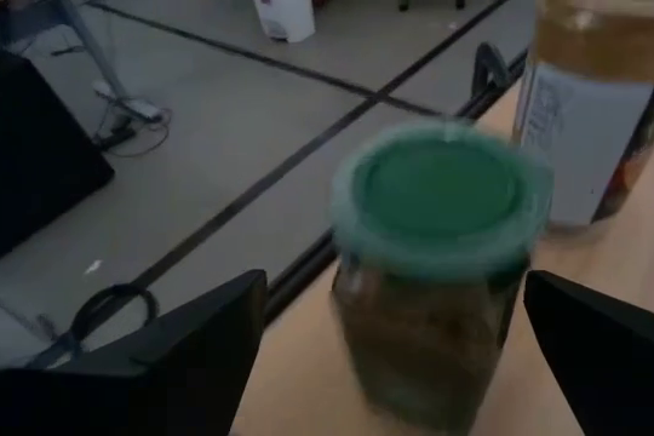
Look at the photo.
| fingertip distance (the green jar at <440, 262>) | 4 centimetres |
